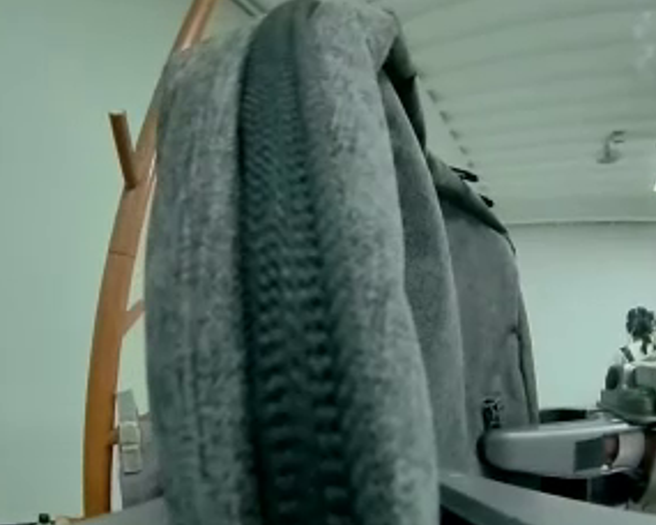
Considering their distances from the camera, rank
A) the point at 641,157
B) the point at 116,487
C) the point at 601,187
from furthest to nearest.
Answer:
1. the point at 601,187
2. the point at 641,157
3. the point at 116,487

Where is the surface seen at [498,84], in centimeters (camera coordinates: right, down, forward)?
(110.3, -120.3, 206.0)

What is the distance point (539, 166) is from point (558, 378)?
203.1cm

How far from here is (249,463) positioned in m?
0.060

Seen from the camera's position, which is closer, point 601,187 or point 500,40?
point 500,40

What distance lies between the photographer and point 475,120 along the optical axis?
245.8cm

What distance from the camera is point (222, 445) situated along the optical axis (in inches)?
2.39

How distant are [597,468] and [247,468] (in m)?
0.203

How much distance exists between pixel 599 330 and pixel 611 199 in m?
1.310

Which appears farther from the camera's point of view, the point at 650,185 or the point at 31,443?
the point at 650,185

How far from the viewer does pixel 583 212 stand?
3027 mm

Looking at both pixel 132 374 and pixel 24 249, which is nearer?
pixel 24 249

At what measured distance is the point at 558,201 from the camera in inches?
125.72

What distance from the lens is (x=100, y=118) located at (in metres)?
0.951

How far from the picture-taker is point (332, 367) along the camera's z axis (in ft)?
0.201

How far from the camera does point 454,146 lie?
8.891 feet

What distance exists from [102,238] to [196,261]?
1099mm

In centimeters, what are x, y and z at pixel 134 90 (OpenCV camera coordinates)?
(-63.9, -58.2, 103.9)

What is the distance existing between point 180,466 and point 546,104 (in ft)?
9.192

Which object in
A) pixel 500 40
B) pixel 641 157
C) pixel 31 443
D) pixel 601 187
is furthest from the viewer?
pixel 601 187

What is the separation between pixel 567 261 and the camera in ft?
10.445

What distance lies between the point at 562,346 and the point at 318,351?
3.799 meters

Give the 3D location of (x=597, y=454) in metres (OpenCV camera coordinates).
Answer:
(0.153, 0.105, 0.147)
